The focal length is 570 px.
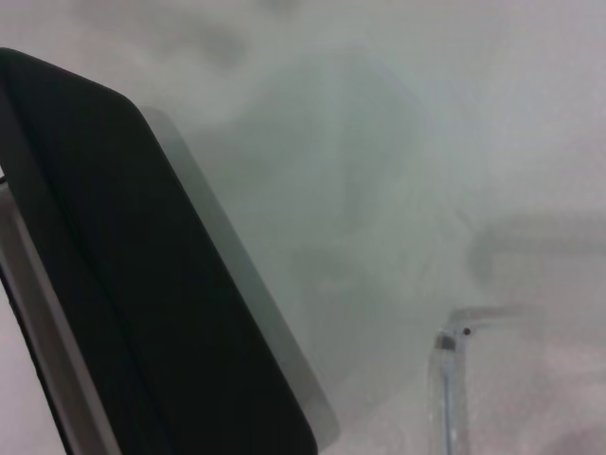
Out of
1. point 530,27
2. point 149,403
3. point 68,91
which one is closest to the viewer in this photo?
point 149,403

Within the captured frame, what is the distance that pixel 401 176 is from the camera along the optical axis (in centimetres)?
23.3

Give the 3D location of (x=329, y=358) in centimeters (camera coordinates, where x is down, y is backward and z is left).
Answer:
(4.8, -21.4, -0.7)

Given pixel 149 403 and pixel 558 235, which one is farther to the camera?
pixel 558 235

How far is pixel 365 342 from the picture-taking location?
0.214m

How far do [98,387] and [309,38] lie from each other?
17.6cm

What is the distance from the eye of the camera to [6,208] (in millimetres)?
240

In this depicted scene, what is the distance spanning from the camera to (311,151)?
0.242 meters

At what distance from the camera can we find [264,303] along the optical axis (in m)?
0.224

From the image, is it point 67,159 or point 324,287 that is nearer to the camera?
point 67,159

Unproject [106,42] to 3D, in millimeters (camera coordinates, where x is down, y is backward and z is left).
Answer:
(-89, -276, 97)

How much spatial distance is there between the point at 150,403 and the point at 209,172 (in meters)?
0.120

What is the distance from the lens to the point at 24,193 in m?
0.167

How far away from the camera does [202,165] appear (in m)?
0.245

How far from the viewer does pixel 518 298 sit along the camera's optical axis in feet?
0.695

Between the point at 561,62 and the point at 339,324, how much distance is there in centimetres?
14.4

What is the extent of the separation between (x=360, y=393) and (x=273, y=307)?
0.046 meters
